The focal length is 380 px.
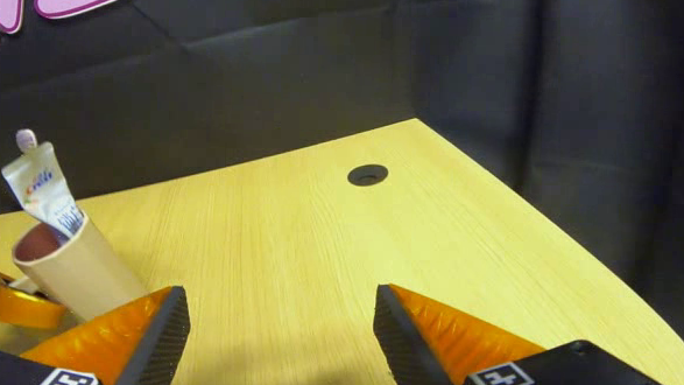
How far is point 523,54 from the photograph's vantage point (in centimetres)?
53.1

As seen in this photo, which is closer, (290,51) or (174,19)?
(174,19)

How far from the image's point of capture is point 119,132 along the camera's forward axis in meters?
0.477

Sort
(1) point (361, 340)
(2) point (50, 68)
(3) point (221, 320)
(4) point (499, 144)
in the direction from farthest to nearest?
(4) point (499, 144) > (2) point (50, 68) > (3) point (221, 320) > (1) point (361, 340)

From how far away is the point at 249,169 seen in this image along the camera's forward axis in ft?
1.815

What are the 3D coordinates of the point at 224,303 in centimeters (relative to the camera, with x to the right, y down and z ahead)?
(-10.3, 12.1, 32.3)

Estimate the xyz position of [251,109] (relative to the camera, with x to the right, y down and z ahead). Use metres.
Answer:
(-0.131, -0.137, 0.521)

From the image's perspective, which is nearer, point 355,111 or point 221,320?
point 221,320

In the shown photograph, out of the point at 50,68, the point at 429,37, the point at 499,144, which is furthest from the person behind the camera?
the point at 499,144

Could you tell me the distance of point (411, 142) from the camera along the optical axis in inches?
21.71

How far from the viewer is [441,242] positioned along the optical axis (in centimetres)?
36.2

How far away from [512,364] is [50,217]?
0.981 ft

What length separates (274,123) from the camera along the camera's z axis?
21.61 inches

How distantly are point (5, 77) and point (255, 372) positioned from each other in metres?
0.538

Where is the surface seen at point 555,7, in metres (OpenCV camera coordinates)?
(0.356, -0.295, 0.451)

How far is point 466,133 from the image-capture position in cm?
62.8

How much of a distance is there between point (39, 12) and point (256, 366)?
20.83 inches

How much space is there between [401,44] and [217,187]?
1.198ft

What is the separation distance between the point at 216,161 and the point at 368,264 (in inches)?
13.14

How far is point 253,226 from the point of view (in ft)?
1.392

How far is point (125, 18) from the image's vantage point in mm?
370

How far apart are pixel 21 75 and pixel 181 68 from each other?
247mm

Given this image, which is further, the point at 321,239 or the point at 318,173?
the point at 318,173
